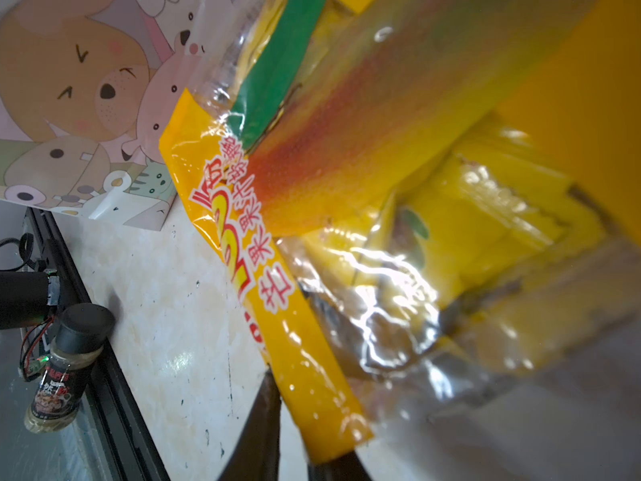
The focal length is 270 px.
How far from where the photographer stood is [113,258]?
259 mm

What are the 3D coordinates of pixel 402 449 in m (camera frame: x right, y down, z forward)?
(0.031, 0.076, 0.114)

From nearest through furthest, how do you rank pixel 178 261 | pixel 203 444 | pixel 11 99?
pixel 11 99 → pixel 203 444 → pixel 178 261

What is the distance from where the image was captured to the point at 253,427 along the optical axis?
0.068 m

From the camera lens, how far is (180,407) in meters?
0.184

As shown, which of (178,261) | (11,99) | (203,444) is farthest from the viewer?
(178,261)

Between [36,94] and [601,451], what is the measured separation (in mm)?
235

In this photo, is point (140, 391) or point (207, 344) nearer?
point (207, 344)

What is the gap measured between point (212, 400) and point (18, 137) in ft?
0.551

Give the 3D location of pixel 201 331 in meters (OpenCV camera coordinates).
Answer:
(-0.082, 0.058, 0.179)

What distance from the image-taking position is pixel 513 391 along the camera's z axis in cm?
9.8

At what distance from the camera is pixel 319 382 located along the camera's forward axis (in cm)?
7.6

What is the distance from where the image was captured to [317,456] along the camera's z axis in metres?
0.062

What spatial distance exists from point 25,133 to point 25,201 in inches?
1.90

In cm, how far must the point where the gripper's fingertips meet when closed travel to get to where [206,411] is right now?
11.2

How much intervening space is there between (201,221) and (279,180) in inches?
2.06

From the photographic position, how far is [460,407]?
10.5cm

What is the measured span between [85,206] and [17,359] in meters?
0.440

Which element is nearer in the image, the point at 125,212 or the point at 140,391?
the point at 125,212

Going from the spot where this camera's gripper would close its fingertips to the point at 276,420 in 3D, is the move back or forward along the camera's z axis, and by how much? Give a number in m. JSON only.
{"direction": "back", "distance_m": 0.020}

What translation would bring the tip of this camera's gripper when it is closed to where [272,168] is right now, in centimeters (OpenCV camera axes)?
(-0.6, -7.1, 0.1)

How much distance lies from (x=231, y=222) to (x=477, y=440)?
11.1 cm

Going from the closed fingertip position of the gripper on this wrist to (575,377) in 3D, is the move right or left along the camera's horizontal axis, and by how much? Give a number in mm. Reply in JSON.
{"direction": "right", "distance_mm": 87}

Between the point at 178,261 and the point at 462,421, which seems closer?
the point at 462,421

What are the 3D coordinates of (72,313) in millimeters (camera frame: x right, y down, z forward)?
(-224, 62, 222)

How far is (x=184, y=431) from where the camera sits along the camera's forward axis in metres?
0.179

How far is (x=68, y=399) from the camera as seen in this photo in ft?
0.749
